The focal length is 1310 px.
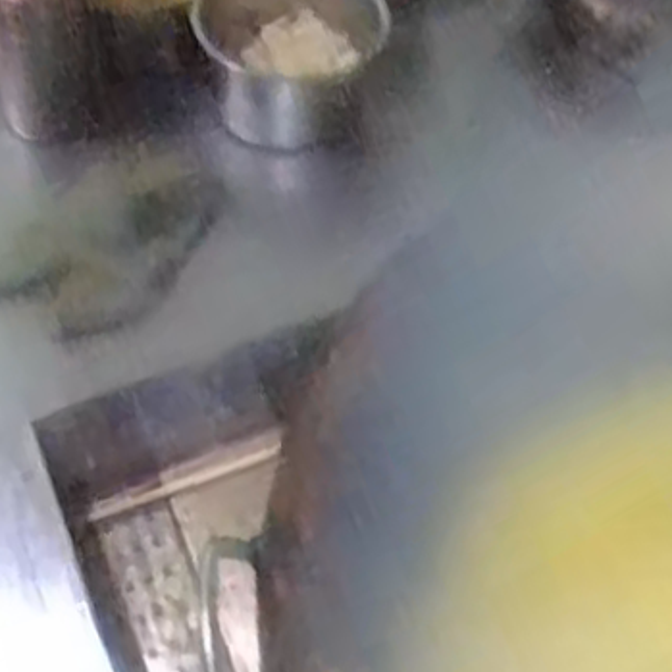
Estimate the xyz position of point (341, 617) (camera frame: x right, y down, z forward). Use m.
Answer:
(0.002, 0.119, 0.568)

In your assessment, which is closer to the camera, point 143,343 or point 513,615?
point 513,615

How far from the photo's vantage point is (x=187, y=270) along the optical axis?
0.86 metres

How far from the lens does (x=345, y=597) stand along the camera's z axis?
22.56 inches

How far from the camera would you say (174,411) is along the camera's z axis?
759 mm

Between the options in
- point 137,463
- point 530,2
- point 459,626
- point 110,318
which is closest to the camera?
point 459,626

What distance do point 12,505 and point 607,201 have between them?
17.58 inches

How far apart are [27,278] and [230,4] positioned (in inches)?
10.76

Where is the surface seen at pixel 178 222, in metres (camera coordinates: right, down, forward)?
(-0.107, -0.077, 0.879)

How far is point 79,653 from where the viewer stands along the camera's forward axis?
2.256 ft

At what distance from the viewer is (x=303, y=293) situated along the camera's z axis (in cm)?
86.1

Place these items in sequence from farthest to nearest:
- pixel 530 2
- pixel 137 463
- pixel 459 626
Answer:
1. pixel 530 2
2. pixel 137 463
3. pixel 459 626

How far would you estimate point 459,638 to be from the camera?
576 millimetres

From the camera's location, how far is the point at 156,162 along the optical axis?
3.016 feet

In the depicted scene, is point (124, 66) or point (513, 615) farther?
point (124, 66)

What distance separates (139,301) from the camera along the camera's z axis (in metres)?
0.85

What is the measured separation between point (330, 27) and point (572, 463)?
467mm

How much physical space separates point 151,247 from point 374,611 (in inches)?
14.40

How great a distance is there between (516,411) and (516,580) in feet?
0.27

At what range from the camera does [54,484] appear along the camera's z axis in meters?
0.74

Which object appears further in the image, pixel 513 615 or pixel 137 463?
pixel 137 463

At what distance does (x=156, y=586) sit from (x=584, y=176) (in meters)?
0.40

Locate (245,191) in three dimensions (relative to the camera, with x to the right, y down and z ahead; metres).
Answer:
(-0.063, -0.100, 0.900)
